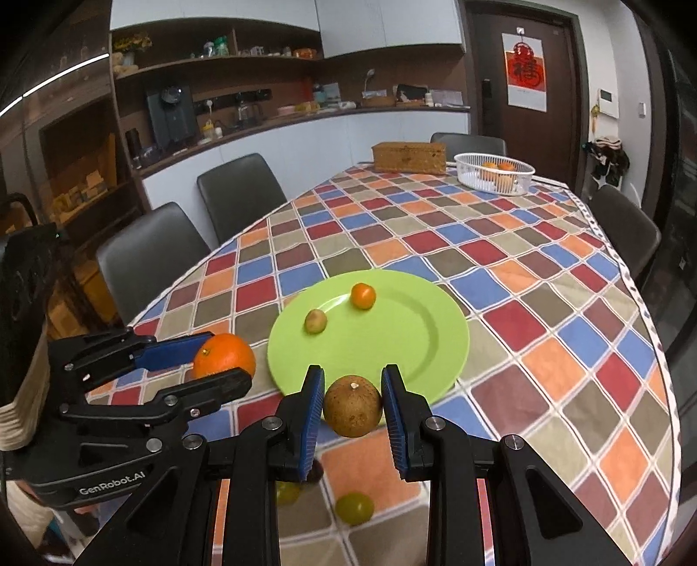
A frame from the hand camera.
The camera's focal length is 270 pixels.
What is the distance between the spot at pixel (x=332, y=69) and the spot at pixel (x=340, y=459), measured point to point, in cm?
Approximately 256.7 centimeters.

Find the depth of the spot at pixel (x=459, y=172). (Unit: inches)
Approximately 28.2 inches.

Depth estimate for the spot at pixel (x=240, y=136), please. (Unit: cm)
Approximately 101.5 centimeters.

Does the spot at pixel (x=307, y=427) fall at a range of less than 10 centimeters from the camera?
Yes.

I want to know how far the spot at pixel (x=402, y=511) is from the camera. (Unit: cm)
Approximately 16.0 centimeters.

